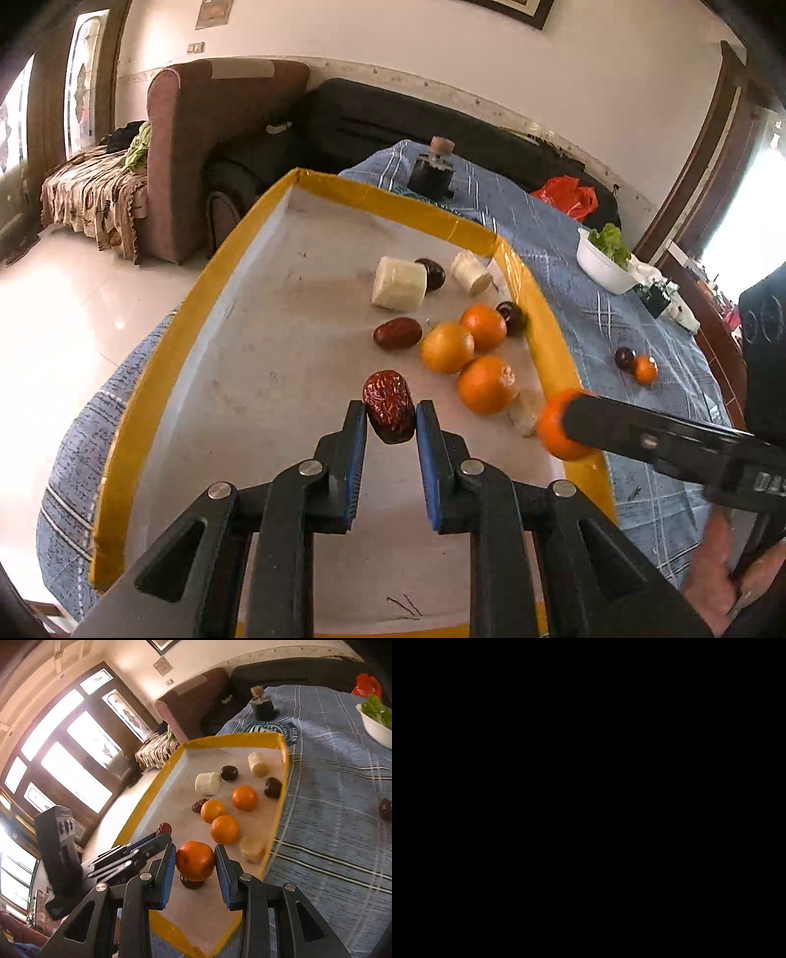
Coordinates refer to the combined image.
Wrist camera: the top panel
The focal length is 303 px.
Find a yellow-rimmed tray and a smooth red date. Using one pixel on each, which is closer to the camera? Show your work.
Yellow-rimmed tray: pixel (163, 363), depth ≈ 10.0 cm
Smooth red date: pixel (398, 334), depth ≈ 18.5 cm
Comparison: 10.0 < 18.5
Closer to the camera: yellow-rimmed tray
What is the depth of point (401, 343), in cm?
18.7
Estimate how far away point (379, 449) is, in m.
0.14
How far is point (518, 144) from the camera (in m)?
1.26
